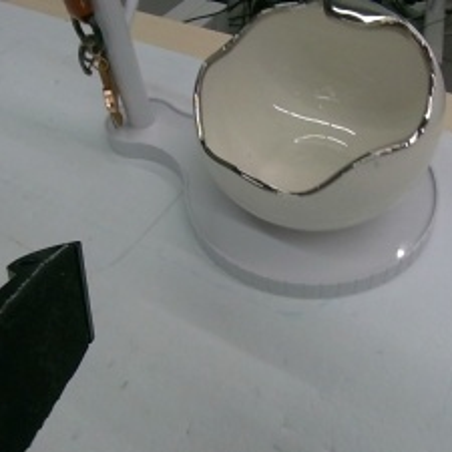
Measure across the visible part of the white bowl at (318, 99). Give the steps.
Real size ~ 12.5 cm
Edges: (195, 116), (440, 116)
Size in the image = 440 - 195 = 245 px
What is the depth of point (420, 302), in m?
0.250
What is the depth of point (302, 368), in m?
0.230
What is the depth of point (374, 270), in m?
0.249
